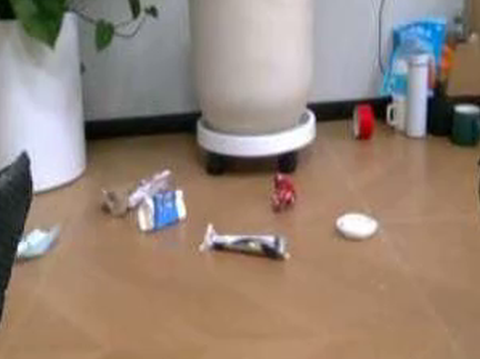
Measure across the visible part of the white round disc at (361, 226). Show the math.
Real span ≈ 9.5 cm
Opposite edges: (336, 226), (378, 226)
Apparent span = 378 - 336 = 42 px
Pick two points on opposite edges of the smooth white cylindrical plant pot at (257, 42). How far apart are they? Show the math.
Real span ≈ 36.5 cm
Opposite edges: (191, 42), (312, 42)
Apparent span = 312 - 191 = 121 px
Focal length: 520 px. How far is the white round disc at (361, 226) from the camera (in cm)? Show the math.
Depth = focal length × real span / apparent span = 520 × 9.5 / 42 = 117.6 cm
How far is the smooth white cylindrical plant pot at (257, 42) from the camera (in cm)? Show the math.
Depth = focal length × real span / apparent span = 520 × 36.5 / 121 = 156.9 cm
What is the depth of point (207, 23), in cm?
155.0
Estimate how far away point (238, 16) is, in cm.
149.2
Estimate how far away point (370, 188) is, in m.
1.471
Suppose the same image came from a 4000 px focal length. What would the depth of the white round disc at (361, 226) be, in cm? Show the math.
Depth = focal length × real span / apparent span = 4000 × 9.5 / 42 = 904.8 cm
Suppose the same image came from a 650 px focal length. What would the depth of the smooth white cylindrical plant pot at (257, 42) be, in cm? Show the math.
Depth = focal length × real span / apparent span = 650 × 36.5 / 121 = 196.1 cm
